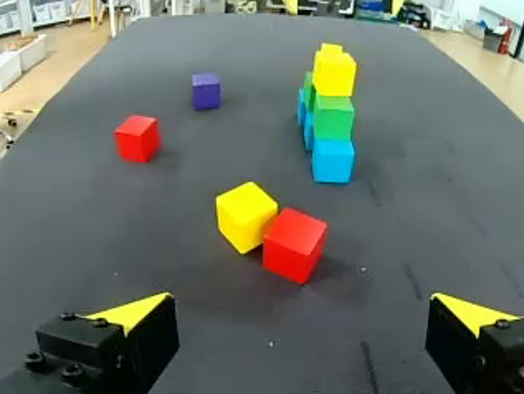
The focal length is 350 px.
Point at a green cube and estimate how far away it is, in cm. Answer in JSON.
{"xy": [334, 113], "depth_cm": 27.7}
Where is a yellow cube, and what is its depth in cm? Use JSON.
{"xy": [247, 209], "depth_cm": 21.6}
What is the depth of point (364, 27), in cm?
73.6
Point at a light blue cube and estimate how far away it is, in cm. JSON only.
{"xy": [334, 154], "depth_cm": 28.1}
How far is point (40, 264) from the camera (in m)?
0.187
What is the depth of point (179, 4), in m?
2.431
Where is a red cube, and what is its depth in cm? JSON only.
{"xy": [295, 237], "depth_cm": 20.4}
